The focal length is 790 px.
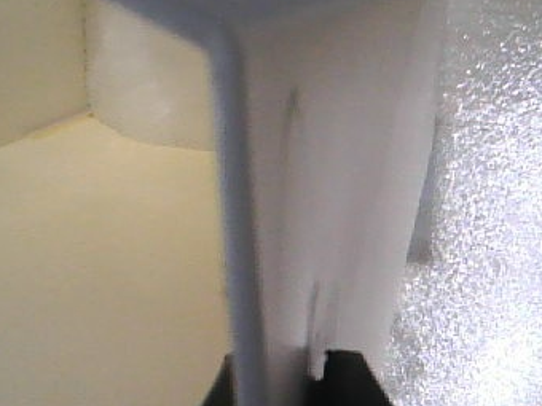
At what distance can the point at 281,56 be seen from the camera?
0.088m

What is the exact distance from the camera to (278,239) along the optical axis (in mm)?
94

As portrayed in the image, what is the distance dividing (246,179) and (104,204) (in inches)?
14.69

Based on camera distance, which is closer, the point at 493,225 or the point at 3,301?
the point at 3,301

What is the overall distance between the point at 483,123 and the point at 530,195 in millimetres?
73

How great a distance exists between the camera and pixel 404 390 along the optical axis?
0.733 m

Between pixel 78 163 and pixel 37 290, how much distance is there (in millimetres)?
170

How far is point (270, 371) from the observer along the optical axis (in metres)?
0.105

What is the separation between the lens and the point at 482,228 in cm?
69.2

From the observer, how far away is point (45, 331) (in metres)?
0.308

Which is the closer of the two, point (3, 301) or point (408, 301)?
point (3, 301)

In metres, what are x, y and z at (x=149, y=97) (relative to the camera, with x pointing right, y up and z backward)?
(-0.085, 0.074, -0.557)

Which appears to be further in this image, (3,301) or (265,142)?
(3,301)

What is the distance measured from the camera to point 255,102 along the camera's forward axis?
0.259 ft

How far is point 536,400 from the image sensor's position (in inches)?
27.53

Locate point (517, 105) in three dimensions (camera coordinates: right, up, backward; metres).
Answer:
(0.209, 0.083, -0.669)

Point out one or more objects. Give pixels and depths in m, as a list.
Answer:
- thin bin wall (330,161): 0.127 m

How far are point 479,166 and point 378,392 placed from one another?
1.991 feet
